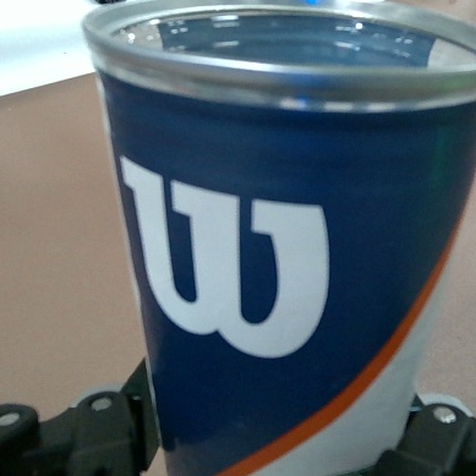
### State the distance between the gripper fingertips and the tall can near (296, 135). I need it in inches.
4.7

